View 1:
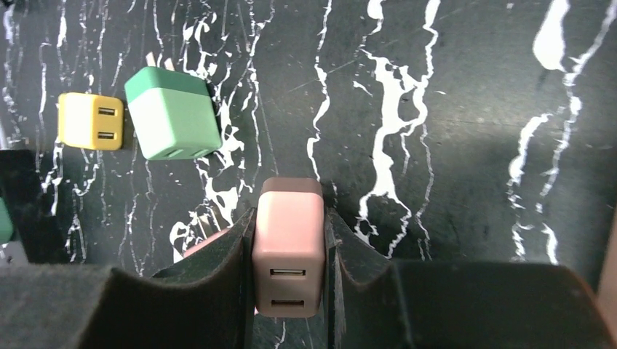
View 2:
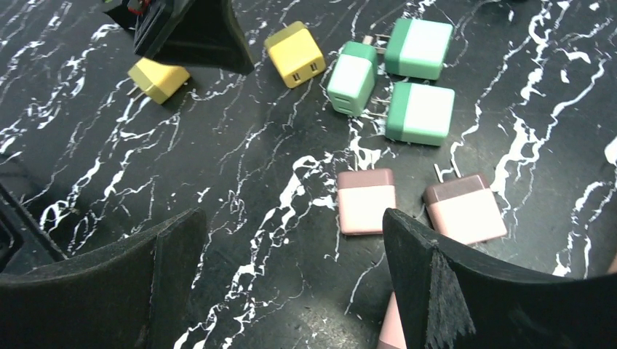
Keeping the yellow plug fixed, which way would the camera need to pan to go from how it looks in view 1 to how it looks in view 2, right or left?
left
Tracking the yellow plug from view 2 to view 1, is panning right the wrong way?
yes
